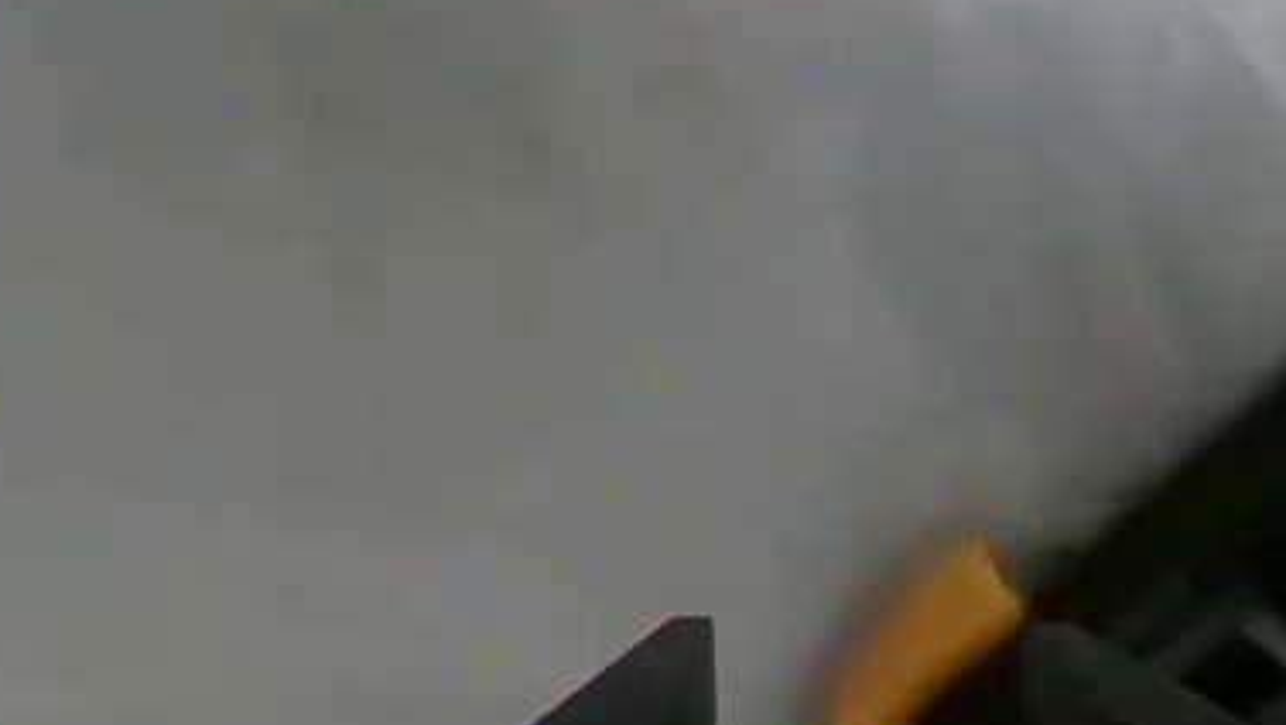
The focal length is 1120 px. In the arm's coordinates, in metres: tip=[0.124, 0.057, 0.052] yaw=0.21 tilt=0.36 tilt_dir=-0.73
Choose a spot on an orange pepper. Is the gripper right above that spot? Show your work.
Orange pepper: at (918, 661)
Spot straight below the gripper: (753, 334)
Error right in the picture ≈ 0.028 m
Error up in the picture ≈ -0.066 m
Picture right, in the arm's axes = (cos(yaw), sin(yaw)) = (cos(0.21), sin(0.21)) = (0.978, 0.208)
Picture up, in the arm's axes = (-sin(yaw), cos(yaw)) = (-0.208, 0.978)
Move = error right × picture right + error up × picture up = 0.028 × (0.978, 0.208) + (-0.066) × (-0.208, 0.978) = (0.041, -0.059) m
Target = tip + move = (0.124, 0.057) + (0.041, -0.059) = (0.165, -0.002) m
Length of the move = √(0.041² + (-0.059)²) = 0.072 m
Lined up (within 0.02 m)? 0.072 ≥ 0.02, so no
